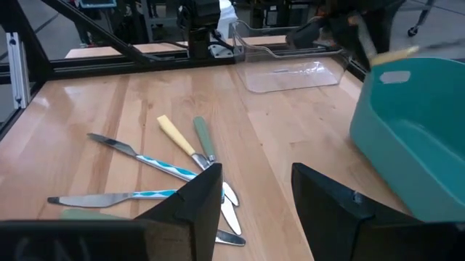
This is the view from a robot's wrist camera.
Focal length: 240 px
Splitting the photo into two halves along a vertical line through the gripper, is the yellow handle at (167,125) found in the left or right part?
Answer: Left
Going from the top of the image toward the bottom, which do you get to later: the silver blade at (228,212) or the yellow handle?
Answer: The silver blade
